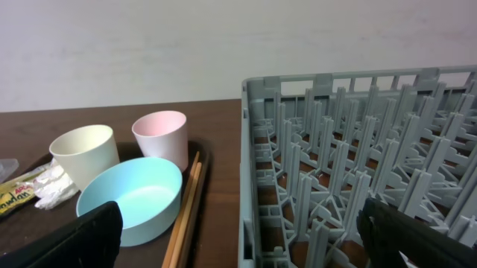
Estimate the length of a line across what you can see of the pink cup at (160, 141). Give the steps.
Real size ≈ 6.6 cm
Edge pixels: (137, 142), (187, 140)
Size in pixels = √((187 - 137)² + (142 - 140)²) = 50 px
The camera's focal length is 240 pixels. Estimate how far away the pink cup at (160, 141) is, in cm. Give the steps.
Distance from the camera = focal length × real size / size in pixels = 240 × 6.6 / 50 = 31.7 cm
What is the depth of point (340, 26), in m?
0.533
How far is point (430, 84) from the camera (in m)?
0.413
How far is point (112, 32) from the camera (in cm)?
55.5
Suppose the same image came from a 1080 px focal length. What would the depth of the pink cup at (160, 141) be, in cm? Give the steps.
Distance from the camera = focal length × real size / size in pixels = 1080 × 6.6 / 50 = 142.6 cm
